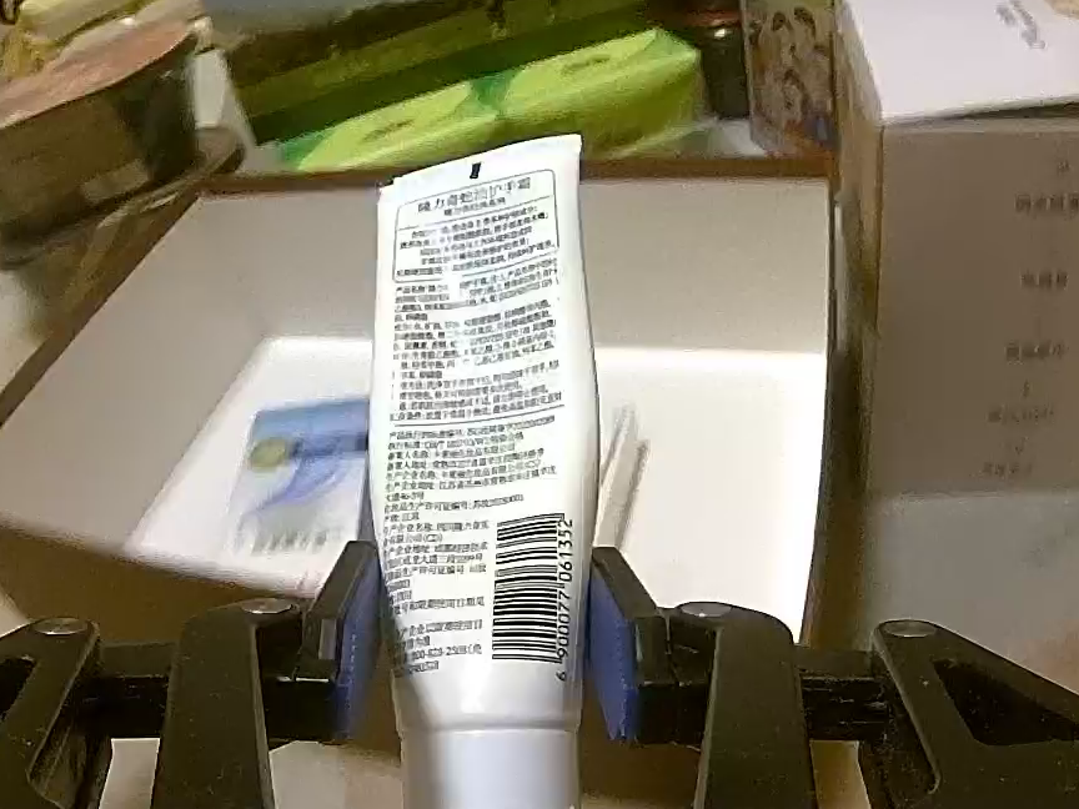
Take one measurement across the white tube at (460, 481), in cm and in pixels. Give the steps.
True size ~ 3.5 cm
Opposite edges: (369, 481), (598, 481)
Size in the image = 598 - 369 = 229 px
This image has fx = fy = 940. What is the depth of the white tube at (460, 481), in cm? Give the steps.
Distance from the camera = focal length * true size / size in the image = 940 * 3.5 / 229 = 14.4 cm
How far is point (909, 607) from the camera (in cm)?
33.7
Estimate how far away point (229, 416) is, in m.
0.523
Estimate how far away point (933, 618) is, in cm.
33.0
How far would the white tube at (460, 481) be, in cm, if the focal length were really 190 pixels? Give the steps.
Distance from the camera = focal length * true size / size in the image = 190 * 3.5 / 229 = 2.9 cm
